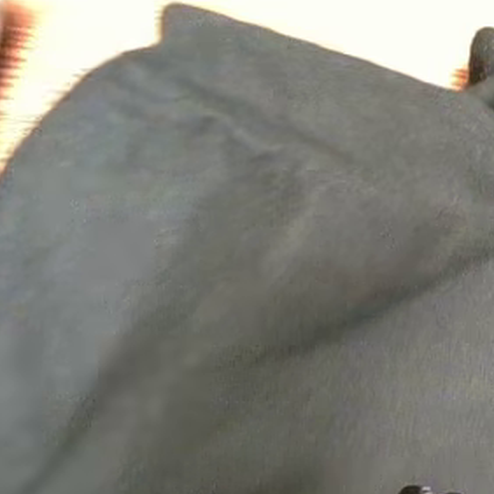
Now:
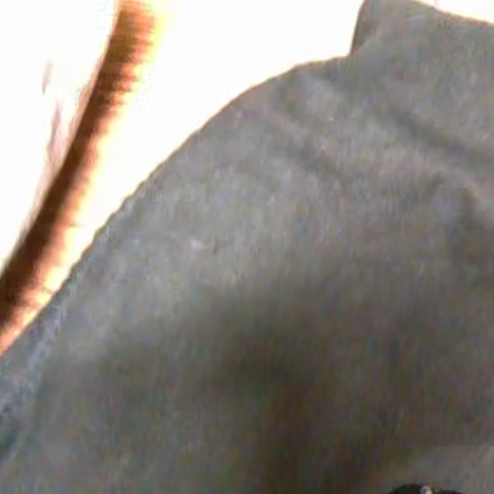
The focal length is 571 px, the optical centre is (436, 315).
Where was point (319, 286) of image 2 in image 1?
[167, 184]
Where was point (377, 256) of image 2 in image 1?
[204, 165]
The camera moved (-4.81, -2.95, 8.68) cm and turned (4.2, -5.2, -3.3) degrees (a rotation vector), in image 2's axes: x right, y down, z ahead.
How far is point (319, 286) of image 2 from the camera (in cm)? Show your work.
In image 1: (167, 184)
Lens distortion: small
Corrected for the turn = (167, 184) rotated by (-4.2, 5.2, 3.3) degrees = (238, 218)
Disparity in x = 238 - 319 = -81 px
Pixels from centre = 238 - 436 = -198 px
Depth = (focal length × move right - pixels from centre × move ahead) / disparity = (571 × (-4.81) - (-198) × 8.68) / (-81) = (-2746.51 - (-1718.64)) / (-81) = -1027.87 / (-81) = 12.7 cm
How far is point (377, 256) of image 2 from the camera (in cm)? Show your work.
In image 1: (204, 165)
Lens distortion: small
Corrected for the turn = (204, 165) rotated by (-4.2, 5.2, 3.3) degrees = (273, 202)
Disparity in x = 273 - 377 = -104 px
Pixels from centre = 273 - 436 = -163 px
Depth = (focal length × move right - pixels from centre × move ahead) / disparity = (571 × (-4.81) - (-163) × 8.68) / (-104) = (-2746.51 - (-1414.84)) / (-104) = -1331.67 / (-104) = 12.8 cm
